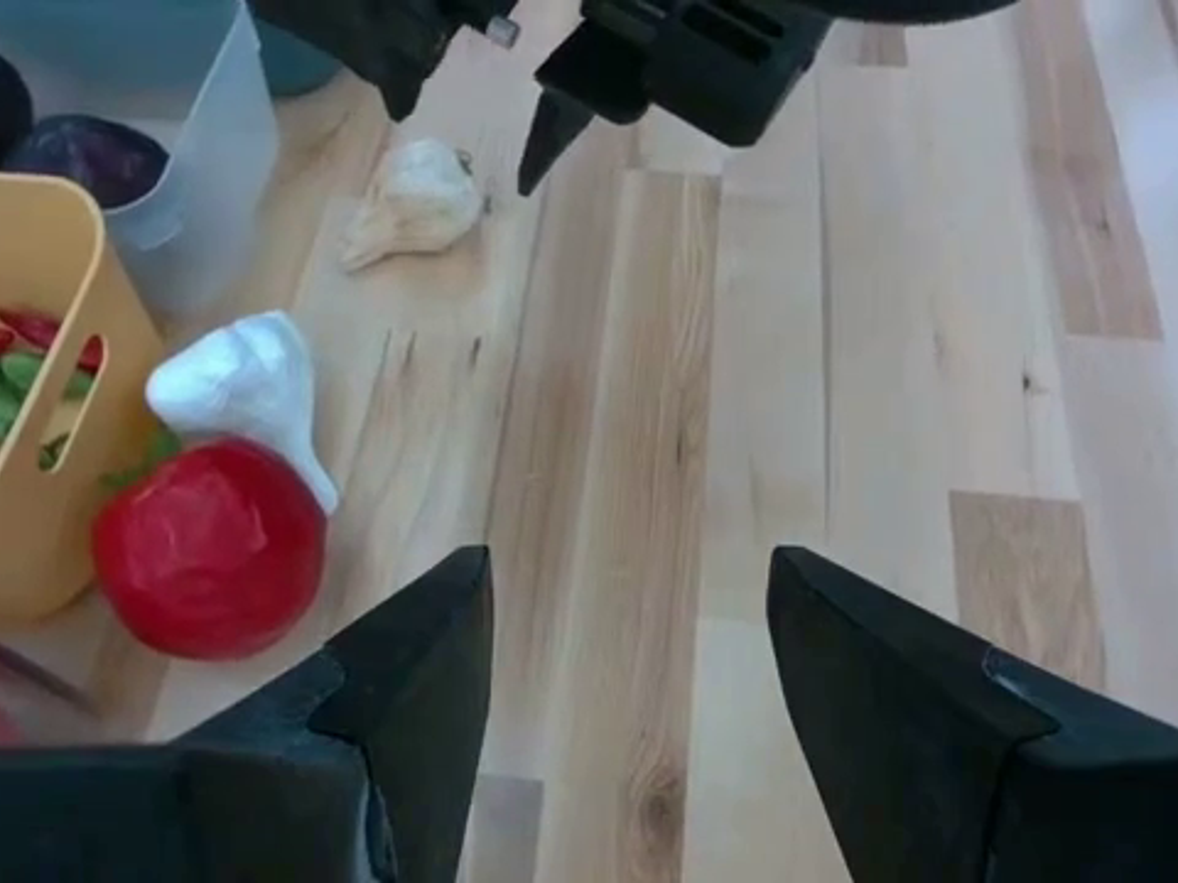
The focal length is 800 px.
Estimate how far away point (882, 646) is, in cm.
7.5
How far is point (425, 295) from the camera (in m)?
0.335
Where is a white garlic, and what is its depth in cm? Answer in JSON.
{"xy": [420, 209], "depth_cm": 31.8}
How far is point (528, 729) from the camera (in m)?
0.256
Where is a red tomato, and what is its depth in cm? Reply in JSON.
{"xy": [209, 538], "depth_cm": 22.4}
